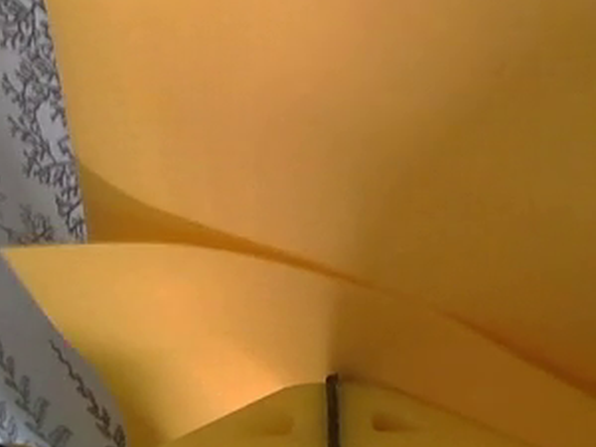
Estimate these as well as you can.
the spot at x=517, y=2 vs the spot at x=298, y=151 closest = The spot at x=517, y=2
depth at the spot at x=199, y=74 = 9.0 centimetres
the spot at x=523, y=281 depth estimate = 7.2 centimetres
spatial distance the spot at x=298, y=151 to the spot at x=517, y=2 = 3.1 centimetres
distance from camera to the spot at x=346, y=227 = 8.5 centimetres
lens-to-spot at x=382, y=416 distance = 8.4 centimetres
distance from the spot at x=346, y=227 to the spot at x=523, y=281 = 2.1 centimetres
